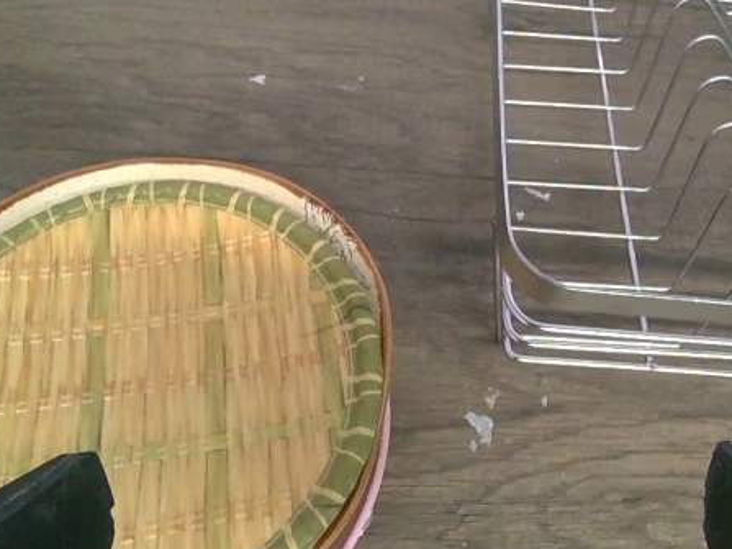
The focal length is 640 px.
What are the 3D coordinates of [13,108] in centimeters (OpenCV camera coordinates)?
(-20.4, -9.6, 37.9)

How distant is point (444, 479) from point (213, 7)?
339 millimetres

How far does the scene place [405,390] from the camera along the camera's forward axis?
0.295 metres

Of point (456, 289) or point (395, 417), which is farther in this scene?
point (456, 289)

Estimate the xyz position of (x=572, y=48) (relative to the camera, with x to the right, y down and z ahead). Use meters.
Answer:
(0.140, -0.153, 0.422)

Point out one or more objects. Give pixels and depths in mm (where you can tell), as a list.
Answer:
- pink plate [347,536]: 231 mm
- silver wire dish rack [691,184]

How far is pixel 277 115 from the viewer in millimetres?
382

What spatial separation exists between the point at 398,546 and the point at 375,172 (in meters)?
0.195

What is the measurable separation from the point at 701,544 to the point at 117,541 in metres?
0.228

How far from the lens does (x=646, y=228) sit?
0.345 m

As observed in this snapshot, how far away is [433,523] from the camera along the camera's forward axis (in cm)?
26.5

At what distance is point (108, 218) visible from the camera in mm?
282

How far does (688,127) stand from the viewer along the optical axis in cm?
38.7

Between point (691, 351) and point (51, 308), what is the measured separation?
0.948ft

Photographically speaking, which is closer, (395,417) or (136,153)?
(395,417)

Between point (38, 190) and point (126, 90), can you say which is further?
point (126, 90)

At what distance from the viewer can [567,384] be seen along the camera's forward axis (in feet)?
0.976

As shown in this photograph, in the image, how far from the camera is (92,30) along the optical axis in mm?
417
